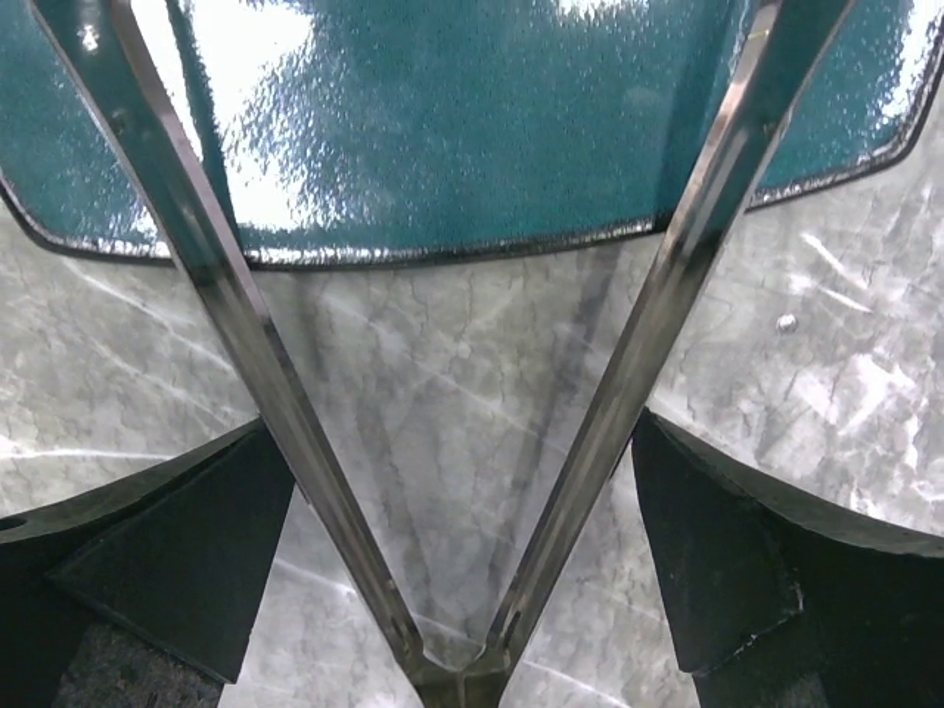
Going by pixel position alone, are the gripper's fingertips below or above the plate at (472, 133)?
In the photo, the gripper's fingertips are below the plate at (472, 133).
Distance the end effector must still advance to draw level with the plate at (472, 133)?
1 inch.
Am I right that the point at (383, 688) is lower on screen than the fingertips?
Yes.
